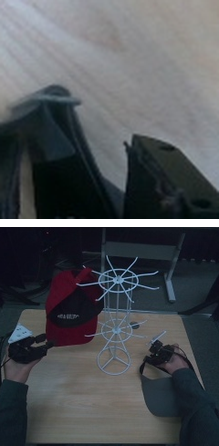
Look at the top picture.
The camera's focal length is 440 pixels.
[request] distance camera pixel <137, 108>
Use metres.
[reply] 0.131m
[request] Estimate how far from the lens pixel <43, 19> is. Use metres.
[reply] 0.129m
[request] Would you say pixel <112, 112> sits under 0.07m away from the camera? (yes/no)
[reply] no
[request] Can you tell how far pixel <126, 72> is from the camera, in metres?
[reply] 0.132m
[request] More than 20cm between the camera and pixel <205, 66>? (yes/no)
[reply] no
